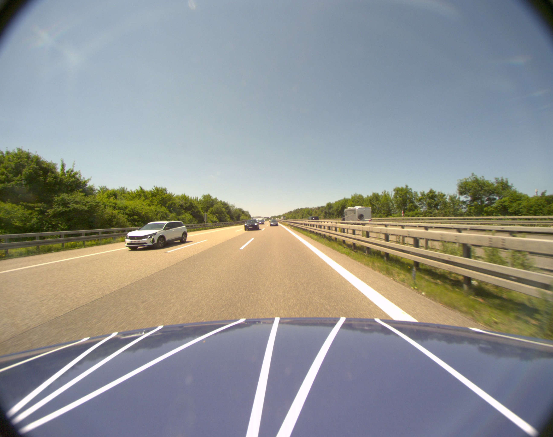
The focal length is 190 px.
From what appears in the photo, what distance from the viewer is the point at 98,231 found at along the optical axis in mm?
14853

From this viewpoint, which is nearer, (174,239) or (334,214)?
(174,239)

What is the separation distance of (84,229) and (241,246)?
51.1 ft

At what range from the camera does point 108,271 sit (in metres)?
6.97

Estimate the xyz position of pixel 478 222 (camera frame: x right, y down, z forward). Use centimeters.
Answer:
(2218, 24, 2144)

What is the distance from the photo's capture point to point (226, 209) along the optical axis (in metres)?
58.8

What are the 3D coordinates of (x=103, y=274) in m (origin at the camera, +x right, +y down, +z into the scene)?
(-5.92, 1.81, 6.60)

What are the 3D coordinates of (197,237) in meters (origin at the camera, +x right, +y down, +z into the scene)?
(-8.06, 1.70, 19.48)

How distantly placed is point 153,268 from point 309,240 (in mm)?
9890

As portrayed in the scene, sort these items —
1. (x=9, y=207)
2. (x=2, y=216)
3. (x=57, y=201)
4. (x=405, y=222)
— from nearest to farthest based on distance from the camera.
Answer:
(x=2, y=216), (x=9, y=207), (x=57, y=201), (x=405, y=222)

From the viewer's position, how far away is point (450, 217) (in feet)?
81.9

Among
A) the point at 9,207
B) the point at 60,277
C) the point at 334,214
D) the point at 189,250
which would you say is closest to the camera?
the point at 60,277

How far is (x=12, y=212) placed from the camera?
44.1ft

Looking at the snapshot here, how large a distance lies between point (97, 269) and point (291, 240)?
10.4 meters

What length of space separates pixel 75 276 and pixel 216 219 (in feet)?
153

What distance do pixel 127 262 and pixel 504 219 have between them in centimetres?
3399

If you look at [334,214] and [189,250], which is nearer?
[189,250]

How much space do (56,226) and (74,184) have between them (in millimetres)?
6006

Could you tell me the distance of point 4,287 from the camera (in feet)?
18.0

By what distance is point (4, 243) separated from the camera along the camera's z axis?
11.0 meters

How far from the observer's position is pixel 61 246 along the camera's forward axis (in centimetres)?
1283

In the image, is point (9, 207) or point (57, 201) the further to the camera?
point (57, 201)

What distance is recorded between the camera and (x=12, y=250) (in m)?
9.88
